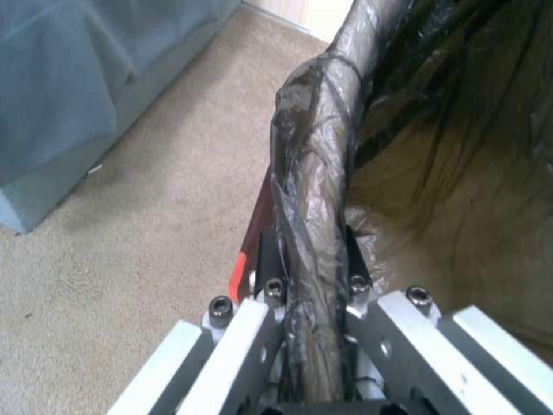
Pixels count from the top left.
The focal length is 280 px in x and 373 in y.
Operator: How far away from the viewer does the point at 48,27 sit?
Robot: 22.1 centimeters
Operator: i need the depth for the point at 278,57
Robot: 76.8 centimeters
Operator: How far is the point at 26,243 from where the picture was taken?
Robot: 39.3 centimeters
